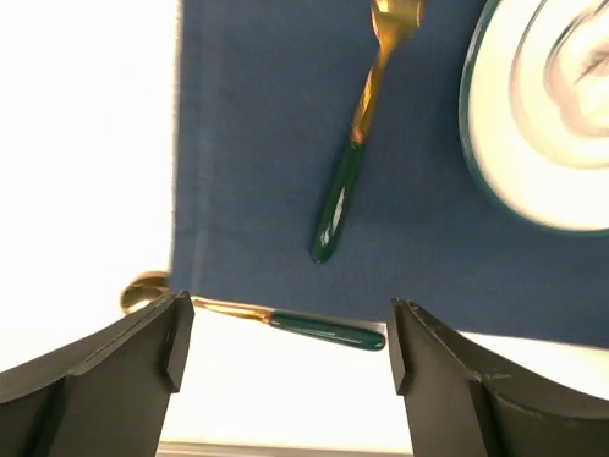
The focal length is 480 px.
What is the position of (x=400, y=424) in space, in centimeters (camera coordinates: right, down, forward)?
(8.0, 16.4, 39.1)

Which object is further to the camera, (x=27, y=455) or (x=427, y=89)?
(x=427, y=89)

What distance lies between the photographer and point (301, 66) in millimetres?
263

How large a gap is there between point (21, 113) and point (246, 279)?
0.165m

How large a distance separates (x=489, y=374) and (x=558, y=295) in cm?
28.0

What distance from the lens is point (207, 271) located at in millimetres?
320

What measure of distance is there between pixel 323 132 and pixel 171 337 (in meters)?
0.172

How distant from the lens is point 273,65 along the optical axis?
263mm

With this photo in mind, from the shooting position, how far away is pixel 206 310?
1.110ft

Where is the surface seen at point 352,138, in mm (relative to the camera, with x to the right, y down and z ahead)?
(28, -51, 278)

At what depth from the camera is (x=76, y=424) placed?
0.082 metres

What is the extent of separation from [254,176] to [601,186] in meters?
0.207

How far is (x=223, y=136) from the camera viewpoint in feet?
0.919

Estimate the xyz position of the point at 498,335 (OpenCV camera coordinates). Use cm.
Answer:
(14.0, 7.7, 34.2)

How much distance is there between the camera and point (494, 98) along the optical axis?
0.265m

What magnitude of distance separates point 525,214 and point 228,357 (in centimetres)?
22.8

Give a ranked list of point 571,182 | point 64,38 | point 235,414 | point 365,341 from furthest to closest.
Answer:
point 235,414, point 365,341, point 571,182, point 64,38

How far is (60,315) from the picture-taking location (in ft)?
1.117

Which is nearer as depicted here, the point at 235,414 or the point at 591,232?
the point at 591,232

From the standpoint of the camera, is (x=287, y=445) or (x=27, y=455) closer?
(x=27, y=455)

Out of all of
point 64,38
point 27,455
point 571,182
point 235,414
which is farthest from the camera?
point 235,414

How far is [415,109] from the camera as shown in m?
0.272

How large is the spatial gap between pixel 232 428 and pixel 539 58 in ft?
1.135
